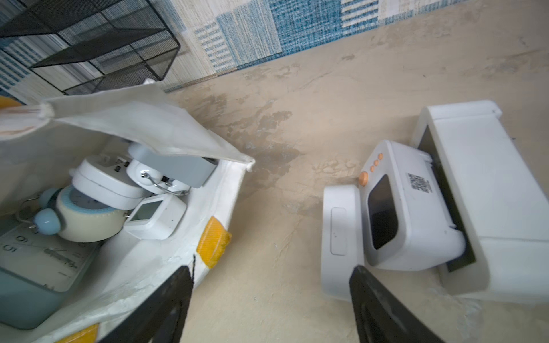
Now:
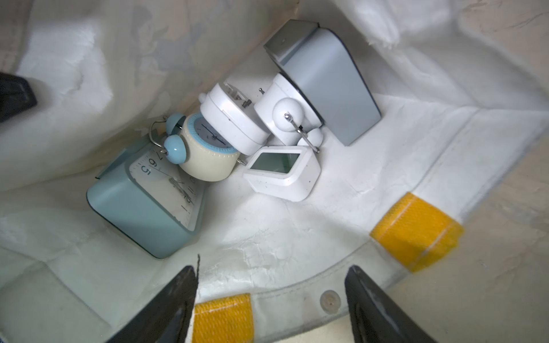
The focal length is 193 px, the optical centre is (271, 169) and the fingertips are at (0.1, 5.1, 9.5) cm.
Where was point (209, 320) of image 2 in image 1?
out of view
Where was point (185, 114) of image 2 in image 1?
[62, 186]
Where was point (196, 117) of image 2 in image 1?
[71, 188]
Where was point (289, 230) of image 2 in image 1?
[156, 264]
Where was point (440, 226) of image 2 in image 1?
[219, 234]
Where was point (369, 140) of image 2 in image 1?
[212, 180]
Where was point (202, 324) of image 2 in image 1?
out of view
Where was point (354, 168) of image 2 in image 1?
[202, 202]
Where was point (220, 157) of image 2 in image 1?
[98, 217]
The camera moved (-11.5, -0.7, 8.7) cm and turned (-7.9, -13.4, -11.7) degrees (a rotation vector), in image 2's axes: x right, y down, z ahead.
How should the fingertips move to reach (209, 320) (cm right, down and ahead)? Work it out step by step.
Same point in image 1: out of view, so can't triangulate
Depth by eye ≈ 12.5 cm
Right of the camera ≈ -4.0 cm
Down from the camera ≈ 9.1 cm
Offset = (right, down, depth) - fingertips = (-4.0, 9.1, 12.5) - (0.1, 5.1, 9.5) = (-4.1, 4.0, 3.0) cm
Between the fingers? no
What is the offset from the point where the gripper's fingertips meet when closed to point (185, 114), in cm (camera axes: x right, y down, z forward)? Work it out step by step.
Same point in image 1: (62, 186)
Lens distortion: small
Corrected for the turn = (62, 186) rotated by (7.9, 13.4, 11.7) degrees = (143, 128)
Disparity in x = 143 - 185 = -42 px
Pixels from centre = 143 - 271 = -128 px
Depth = (focal length · move right - pixels from centre · move ahead) / disparity = (193 · (-11.5) - (-128) · 8.7) / (-42) = (-2219.5 - (-1113.6)) / (-42) = -1105.9 / (-42) = 26.3 cm
Right of the camera ≈ -11.8 cm
Down from the camera ≈ -7.1 cm
Offset = (right, down, depth) - fingertips = (-11.8, -7.1, 26.3) - (0.1, 5.1, 9.5) = (-11.9, -12.2, 16.8) cm
Between the fingers? no
